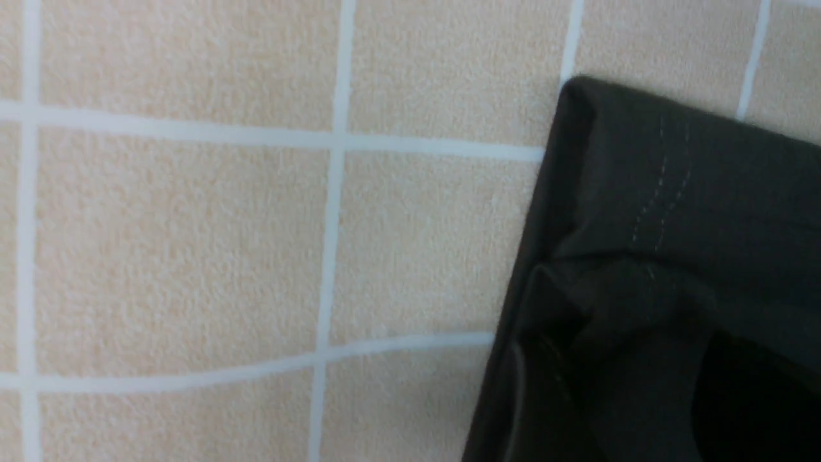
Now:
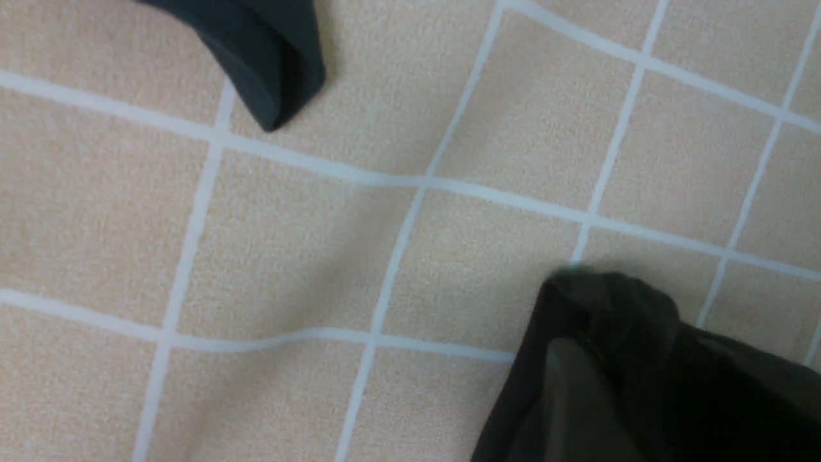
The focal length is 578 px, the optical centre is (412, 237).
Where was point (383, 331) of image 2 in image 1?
[346, 125]
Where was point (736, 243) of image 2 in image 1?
out of view
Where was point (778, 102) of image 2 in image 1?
out of view
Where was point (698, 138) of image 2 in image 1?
out of view
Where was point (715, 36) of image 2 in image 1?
out of view
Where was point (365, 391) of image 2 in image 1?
[338, 210]
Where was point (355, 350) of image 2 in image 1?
[313, 154]
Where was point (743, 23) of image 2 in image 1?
out of view
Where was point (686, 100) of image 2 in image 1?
out of view
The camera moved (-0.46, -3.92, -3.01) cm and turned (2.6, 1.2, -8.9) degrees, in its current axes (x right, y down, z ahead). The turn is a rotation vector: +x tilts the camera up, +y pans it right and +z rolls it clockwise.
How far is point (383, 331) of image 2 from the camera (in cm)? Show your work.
Match in image 1: (346, 125)
Lens distortion: small
With the camera's turn undone = (346, 125) rotated by (-2.6, -1.2, 8.9) degrees = (350, 142)
Shift in y = 142 - 331 = -189 px
Pixels from centre = 142 - 237 = -95 px
Depth = (focal length · move down - pixels from centre · move ahead) / shift = (578 · (-3.92) - (-95) · (-3.01)) / (-189) = (-2265.76 - 285.95) / (-189) = -2551.71 / (-189) = 13.5 cm
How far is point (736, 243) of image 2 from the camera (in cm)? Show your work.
Match in image 1: out of view, so can't triangulate
Estimated depth ≈ 16.2 cm
